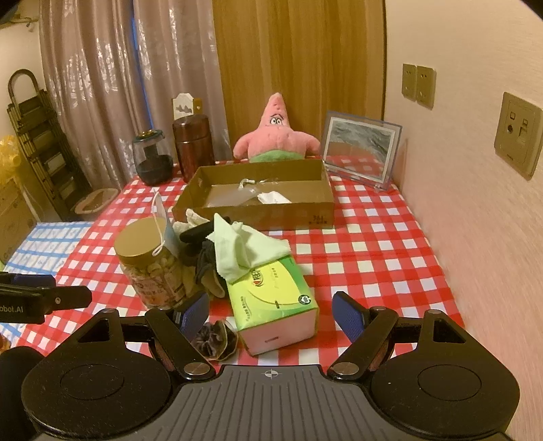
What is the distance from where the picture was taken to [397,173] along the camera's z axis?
64.5cm

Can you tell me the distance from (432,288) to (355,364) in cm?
39.9

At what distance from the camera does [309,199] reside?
0.607 metres

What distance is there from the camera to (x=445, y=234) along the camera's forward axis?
0.397 m

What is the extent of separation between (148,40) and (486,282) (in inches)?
77.97

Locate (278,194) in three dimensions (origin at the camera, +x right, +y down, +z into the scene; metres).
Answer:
(0.016, -0.092, 0.587)

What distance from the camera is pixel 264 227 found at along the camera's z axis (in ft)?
1.717

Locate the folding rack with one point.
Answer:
(40, 145)

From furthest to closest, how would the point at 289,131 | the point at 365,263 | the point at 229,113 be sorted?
the point at 229,113 → the point at 289,131 → the point at 365,263

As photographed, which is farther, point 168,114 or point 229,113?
point 168,114

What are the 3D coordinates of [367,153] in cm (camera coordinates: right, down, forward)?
(24.8, -21.2, 60.5)

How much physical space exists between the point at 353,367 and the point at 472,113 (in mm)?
423

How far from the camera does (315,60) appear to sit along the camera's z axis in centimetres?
60.5

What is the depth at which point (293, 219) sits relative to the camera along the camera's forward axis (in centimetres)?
50.6

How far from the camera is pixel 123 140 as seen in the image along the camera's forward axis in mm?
1646

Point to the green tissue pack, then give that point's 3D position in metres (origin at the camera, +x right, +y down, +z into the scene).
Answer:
(271, 299), at (0.000, 0.076, 0.293)

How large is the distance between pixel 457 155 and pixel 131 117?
1904mm

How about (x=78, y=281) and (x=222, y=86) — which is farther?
(x=222, y=86)

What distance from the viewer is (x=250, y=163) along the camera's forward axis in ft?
2.150
